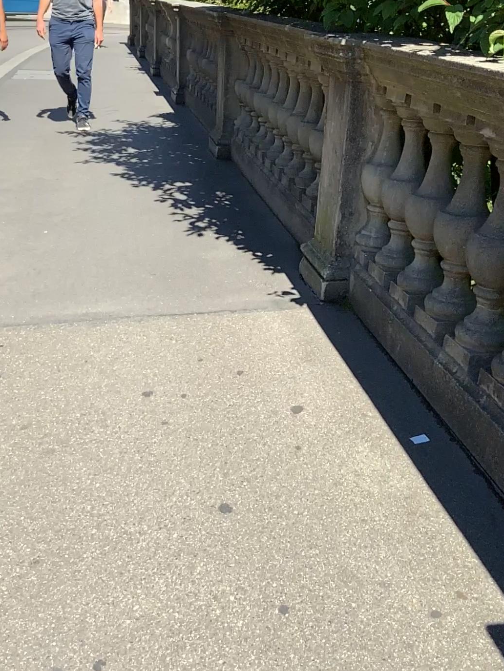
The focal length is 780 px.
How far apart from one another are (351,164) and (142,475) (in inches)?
68.1

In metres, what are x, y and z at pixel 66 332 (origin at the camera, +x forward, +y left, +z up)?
(3.09, 0.74, 0.01)

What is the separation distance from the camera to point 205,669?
1.55 metres

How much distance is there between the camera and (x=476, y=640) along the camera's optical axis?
1.64 m

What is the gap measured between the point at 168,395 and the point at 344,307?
1013mm

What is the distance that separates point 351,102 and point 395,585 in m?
2.16

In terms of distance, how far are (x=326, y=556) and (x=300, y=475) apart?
0.36m

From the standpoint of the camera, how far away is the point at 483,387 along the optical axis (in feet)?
7.44

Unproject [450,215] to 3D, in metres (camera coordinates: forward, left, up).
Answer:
(2.53, -0.64, 0.39)

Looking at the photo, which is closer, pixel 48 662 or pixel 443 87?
pixel 48 662

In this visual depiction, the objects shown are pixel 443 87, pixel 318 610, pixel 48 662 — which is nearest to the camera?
pixel 48 662

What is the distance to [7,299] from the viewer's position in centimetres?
342

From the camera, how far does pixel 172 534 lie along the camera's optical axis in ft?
6.40

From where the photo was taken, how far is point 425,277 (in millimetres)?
2793

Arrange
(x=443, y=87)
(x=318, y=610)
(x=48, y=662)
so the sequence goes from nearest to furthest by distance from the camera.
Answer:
(x=48, y=662) < (x=318, y=610) < (x=443, y=87)

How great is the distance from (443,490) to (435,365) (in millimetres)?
497

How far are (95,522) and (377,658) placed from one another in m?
0.79

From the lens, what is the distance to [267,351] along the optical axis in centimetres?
295

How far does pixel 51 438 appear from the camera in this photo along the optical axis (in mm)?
2350

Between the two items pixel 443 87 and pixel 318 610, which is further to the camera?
pixel 443 87

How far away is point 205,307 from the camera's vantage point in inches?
131

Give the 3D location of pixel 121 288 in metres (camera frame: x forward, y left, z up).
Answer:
(3.53, 0.59, 0.21)
